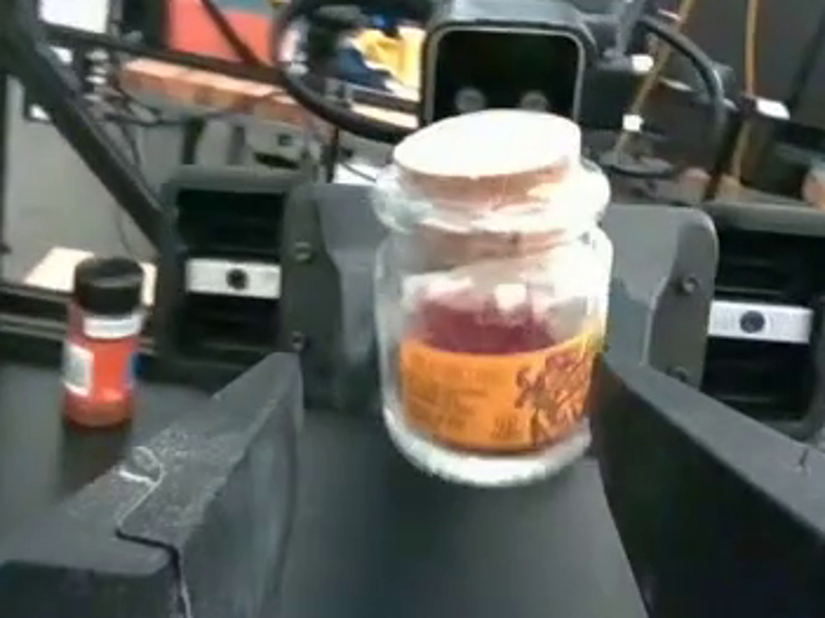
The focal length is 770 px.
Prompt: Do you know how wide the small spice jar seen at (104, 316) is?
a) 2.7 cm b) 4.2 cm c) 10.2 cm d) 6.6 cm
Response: b

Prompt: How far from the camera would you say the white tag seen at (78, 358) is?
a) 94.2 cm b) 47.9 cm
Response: b

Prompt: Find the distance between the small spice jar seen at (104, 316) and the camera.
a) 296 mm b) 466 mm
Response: b

